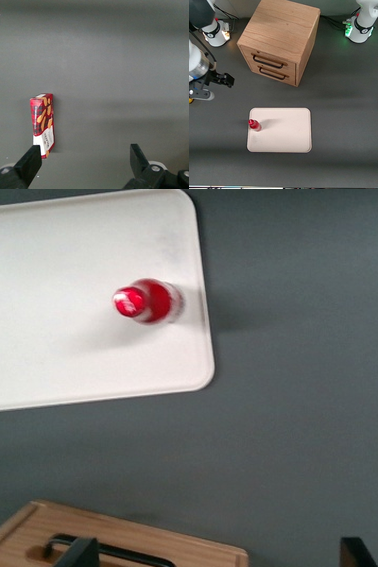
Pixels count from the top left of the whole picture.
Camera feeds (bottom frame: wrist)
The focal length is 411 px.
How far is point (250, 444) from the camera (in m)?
0.605
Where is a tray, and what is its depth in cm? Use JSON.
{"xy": [14, 330], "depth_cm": 56.5}
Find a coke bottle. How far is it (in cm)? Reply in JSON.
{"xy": [145, 302], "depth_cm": 38.7}
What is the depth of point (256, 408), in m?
0.592
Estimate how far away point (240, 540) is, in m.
0.643
